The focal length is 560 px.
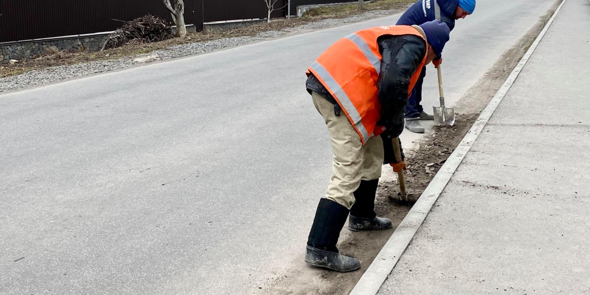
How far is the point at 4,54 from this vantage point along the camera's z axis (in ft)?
48.9

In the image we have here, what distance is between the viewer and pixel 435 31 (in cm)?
350

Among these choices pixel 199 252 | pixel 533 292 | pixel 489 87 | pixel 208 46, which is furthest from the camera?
pixel 208 46

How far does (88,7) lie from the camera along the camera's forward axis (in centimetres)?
1759

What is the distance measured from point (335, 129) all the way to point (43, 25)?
49.8ft

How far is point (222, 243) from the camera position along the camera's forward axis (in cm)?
392

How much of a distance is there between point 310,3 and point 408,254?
3022 centimetres

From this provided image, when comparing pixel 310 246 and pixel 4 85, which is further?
pixel 4 85

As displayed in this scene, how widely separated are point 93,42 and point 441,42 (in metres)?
16.3

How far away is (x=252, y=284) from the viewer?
3.39 metres

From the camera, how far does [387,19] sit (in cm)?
2298

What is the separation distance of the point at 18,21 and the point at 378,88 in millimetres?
14868

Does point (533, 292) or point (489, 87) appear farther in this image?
point (489, 87)

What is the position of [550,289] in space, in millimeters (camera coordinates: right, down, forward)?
(1411, 781, 3072)

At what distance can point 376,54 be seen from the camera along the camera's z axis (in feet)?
10.9

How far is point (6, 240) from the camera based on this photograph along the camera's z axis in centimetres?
391

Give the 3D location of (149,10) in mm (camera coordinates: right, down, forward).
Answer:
(-5179, -4848, 19766)

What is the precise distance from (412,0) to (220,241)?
108 feet

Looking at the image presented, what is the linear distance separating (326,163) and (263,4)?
22.5 metres

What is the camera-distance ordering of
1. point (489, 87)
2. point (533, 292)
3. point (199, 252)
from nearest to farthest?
point (533, 292) → point (199, 252) → point (489, 87)

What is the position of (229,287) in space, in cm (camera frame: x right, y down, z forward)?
(-40, 84, 336)

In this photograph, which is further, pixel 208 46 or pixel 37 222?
pixel 208 46

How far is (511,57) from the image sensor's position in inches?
492
